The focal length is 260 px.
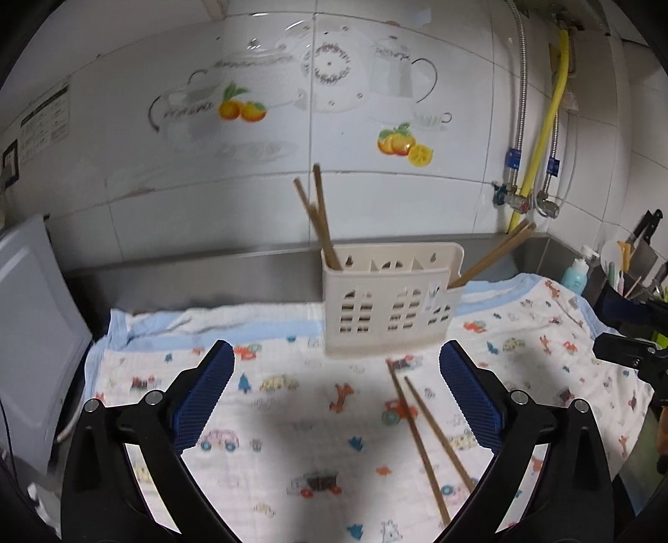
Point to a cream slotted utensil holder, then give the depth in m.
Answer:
[386,299], 0.296 m

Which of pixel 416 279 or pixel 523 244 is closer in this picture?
pixel 416 279

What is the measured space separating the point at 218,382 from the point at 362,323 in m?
0.240

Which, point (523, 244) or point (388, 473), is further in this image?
point (523, 244)

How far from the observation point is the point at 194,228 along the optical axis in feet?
1.123

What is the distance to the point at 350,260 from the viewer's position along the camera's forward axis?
332mm

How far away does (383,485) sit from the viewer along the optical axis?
0.191 meters

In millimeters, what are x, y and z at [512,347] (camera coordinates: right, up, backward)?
(298, -132, -350)

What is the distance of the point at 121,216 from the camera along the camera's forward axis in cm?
29.3

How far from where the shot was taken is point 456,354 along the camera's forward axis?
9.5 centimetres

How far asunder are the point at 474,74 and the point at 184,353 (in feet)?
2.171

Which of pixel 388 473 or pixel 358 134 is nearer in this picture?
pixel 388 473

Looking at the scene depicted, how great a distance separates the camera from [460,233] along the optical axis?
469 mm

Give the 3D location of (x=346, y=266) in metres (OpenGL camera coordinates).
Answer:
(0.013, 0.004, -0.334)

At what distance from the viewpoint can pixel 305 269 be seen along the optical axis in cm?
39.1

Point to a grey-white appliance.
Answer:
(29, 334)

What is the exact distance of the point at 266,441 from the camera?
23.0cm

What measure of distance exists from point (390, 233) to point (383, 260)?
10.6 centimetres

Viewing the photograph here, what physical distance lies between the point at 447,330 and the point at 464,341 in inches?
1.79
